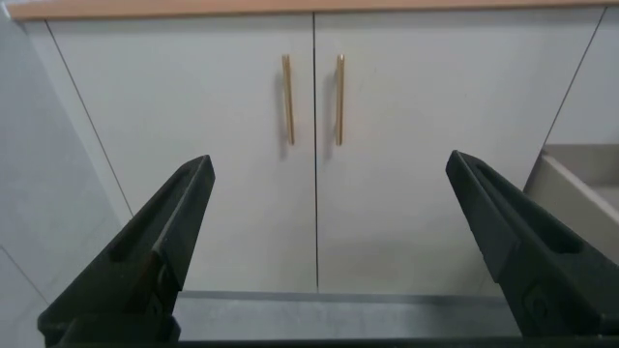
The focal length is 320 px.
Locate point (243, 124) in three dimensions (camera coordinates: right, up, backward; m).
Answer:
(-0.112, 0.088, -0.525)

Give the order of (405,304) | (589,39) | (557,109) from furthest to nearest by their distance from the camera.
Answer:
1. (405,304)
2. (557,109)
3. (589,39)

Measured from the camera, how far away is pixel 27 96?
1.513 feet

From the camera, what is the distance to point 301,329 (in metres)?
0.81

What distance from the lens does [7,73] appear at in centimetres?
43.5

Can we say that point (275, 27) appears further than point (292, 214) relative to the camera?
No

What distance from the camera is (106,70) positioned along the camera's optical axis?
47.9 cm

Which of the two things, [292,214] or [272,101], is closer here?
[272,101]

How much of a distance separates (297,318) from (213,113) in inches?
22.89

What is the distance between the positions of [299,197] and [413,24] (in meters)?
0.35

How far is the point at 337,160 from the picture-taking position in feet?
1.85

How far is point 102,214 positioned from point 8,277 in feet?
0.59

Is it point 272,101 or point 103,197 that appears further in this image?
point 103,197

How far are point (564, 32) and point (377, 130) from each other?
0.28 meters

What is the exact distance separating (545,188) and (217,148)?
58.3 cm

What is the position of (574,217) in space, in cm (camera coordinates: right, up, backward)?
(41.4, -6.3, -49.1)

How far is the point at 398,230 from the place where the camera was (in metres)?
0.66

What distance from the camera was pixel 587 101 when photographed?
1.599 ft

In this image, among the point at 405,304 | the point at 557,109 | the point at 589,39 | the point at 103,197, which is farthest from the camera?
the point at 405,304

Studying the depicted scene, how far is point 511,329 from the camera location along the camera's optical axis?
0.81 m

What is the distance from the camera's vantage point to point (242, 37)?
446 millimetres

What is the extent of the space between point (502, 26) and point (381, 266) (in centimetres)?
51.6

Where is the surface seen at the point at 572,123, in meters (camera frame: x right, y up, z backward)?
(0.424, 0.087, -0.508)
